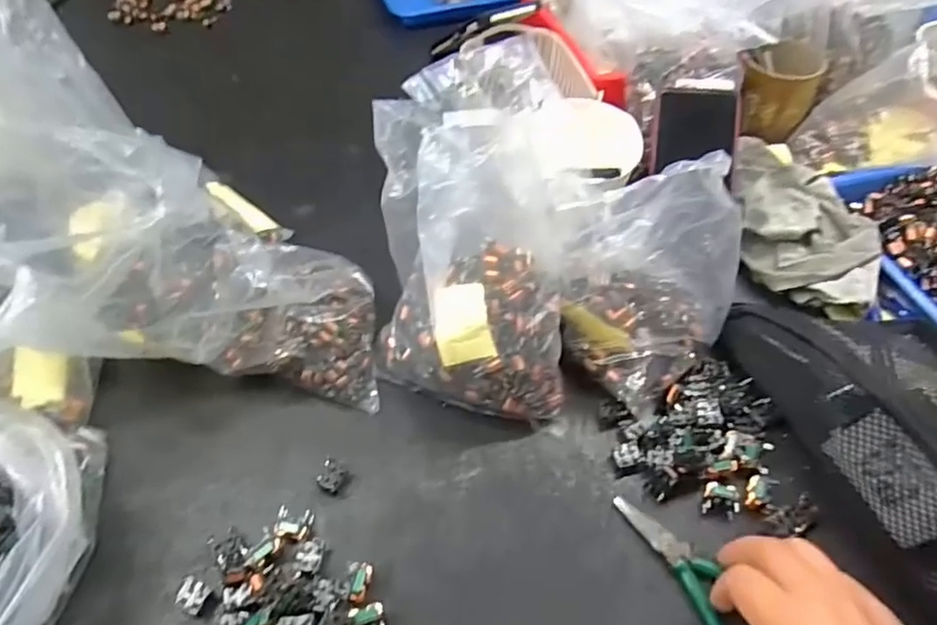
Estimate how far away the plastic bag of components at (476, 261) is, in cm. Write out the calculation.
Edges: (476, 109), (476, 411)
Real size ≈ 23.1 cm
Apparent size = 411 − 109 = 302 px
Focal length ≈ 600 px
Depth = focal length × real size ÷ apparent size = 600 × 23.1 ÷ 302 = 45.9 cm
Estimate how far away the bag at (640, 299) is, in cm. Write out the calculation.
Edges: (651, 176), (651, 412)
Real size ≈ 17.7 cm
Apparent size = 412 − 176 = 236 px
Depth = focal length × real size ÷ apparent size = 600 × 17.7 ÷ 236 = 45.0 cm
